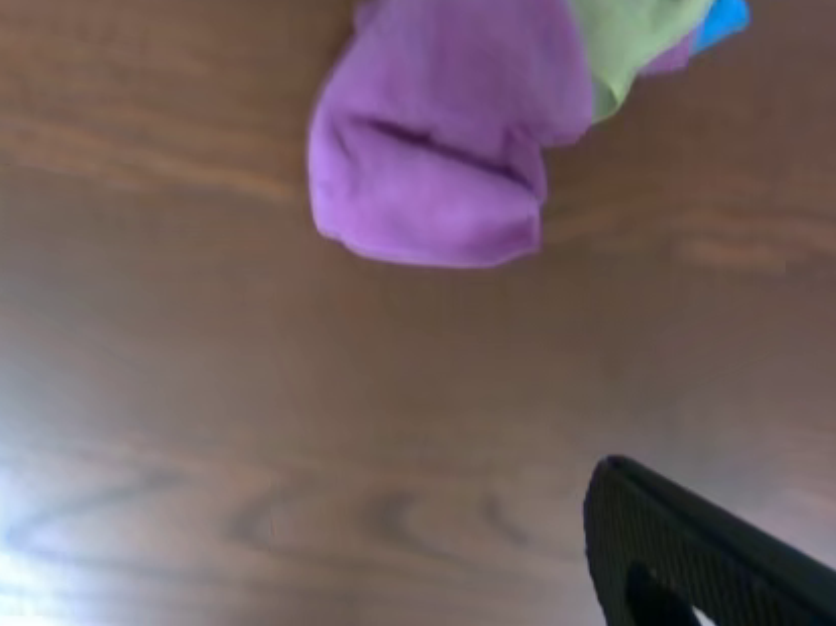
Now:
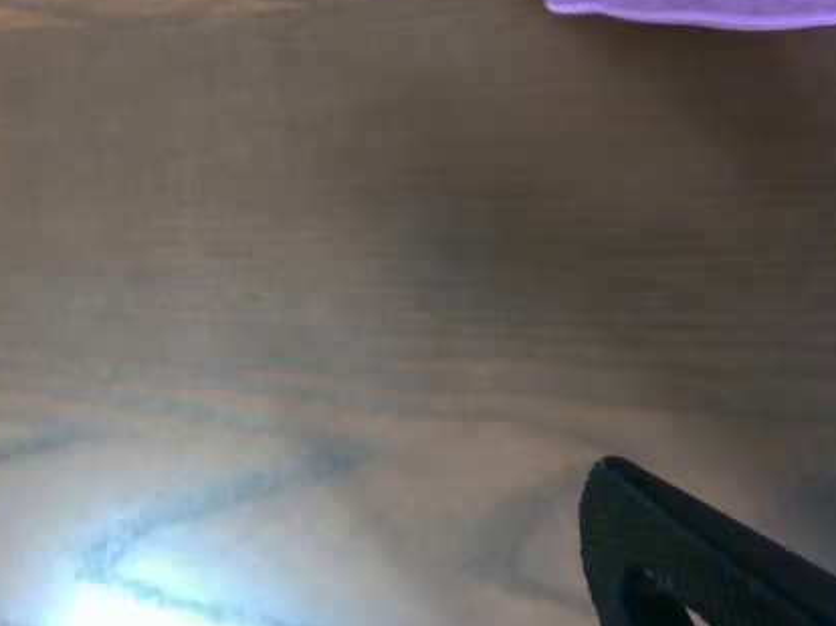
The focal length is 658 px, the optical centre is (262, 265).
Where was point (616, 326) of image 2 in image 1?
[319, 415]
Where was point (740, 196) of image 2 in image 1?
[390, 350]
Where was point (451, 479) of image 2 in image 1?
[224, 492]
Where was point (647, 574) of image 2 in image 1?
on the gripper
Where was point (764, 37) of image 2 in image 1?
[420, 261]
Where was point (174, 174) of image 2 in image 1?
[72, 297]
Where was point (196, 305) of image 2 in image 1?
[83, 386]
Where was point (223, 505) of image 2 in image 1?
[94, 506]
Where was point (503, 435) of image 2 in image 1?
[254, 470]
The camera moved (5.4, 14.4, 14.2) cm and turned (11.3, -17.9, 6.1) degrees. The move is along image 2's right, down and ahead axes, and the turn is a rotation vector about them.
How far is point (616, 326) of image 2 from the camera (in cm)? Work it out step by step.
Same point in image 1: (319, 415)
Lens distortion: small
Without the rotation = (319, 415) rotated by (-11.3, 17.9, -6.1) degrees = (579, 561)
Shift in y = 561 − 326 = 235 px
Pixels from centre = 561 − 265 = 296 px
Depth = (focal length × move down − pixels from centre × move ahead) ÷ shift = (658 × 14.4 − 296 × 14.2) ÷ 235 = (9475.2 − 4203.2) ÷ 235 = 5272 ÷ 235 = 22.4 cm
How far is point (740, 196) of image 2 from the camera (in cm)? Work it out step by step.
Same point in image 1: (390, 350)
Lens distortion: small
Without the rotation = (390, 350) rotated by (-11.3, 17.9, -6.1) degrees = (657, 479)
Shift in y = 479 − 196 = 283 px
Pixels from centre = 479 − 265 = 214 px
Depth = (focal length × move down − pixels from centre × move ahead) ÷ shift = (658 × 14.4 − 214 × 14.2) ÷ 283 = (9475.2 − 3038.8) ÷ 283 = 6436.4 ÷ 283 = 22.7 cm
